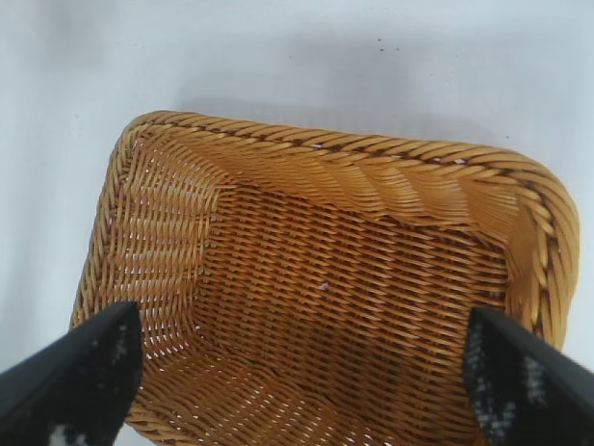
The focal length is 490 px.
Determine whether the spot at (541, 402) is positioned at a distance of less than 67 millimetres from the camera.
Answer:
no
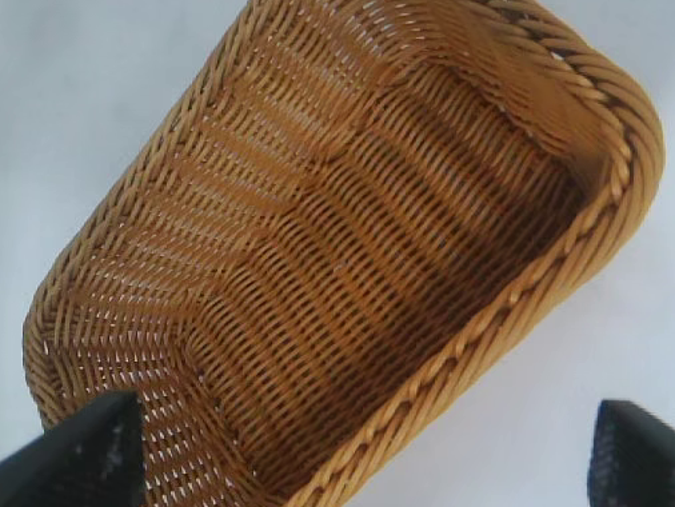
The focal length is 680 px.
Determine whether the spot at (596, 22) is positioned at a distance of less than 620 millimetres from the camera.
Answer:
yes
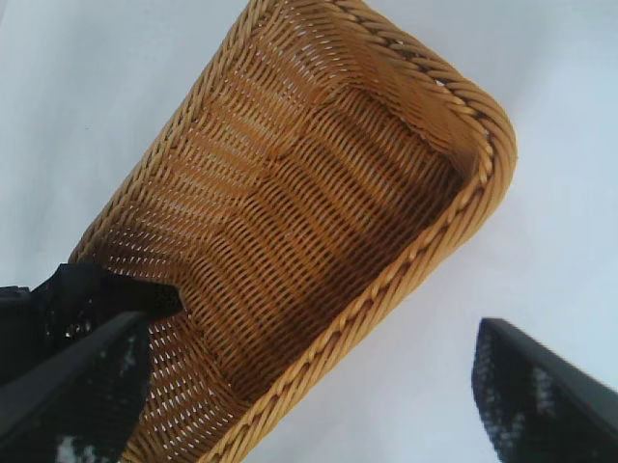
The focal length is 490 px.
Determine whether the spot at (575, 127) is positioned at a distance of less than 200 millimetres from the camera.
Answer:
no
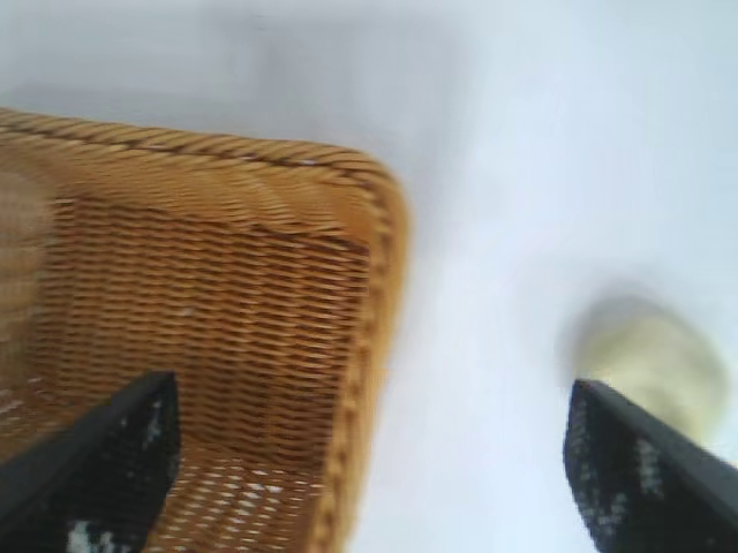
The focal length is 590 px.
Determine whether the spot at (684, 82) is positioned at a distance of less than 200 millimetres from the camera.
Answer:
no
